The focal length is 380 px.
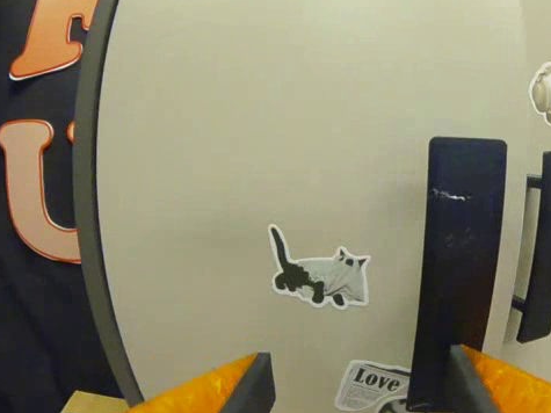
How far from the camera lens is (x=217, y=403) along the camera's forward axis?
0.111 meters

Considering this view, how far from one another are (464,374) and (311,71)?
0.160m

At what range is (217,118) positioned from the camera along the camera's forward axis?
17.0 centimetres

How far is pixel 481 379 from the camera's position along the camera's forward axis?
0.347 feet

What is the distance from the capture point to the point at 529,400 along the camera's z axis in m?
0.083

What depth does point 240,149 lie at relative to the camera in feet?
0.562

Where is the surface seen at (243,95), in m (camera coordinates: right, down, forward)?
(-0.017, -0.058, 0.166)

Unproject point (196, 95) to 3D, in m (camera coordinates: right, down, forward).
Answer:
(-0.040, -0.059, 0.170)

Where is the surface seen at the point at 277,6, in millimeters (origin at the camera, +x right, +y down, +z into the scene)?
(-4, -108, 156)

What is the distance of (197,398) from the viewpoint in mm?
112

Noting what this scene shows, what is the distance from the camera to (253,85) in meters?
0.165

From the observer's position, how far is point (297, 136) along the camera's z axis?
16.6 cm

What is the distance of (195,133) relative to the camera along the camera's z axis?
0.568ft

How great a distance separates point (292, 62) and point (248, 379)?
155 mm
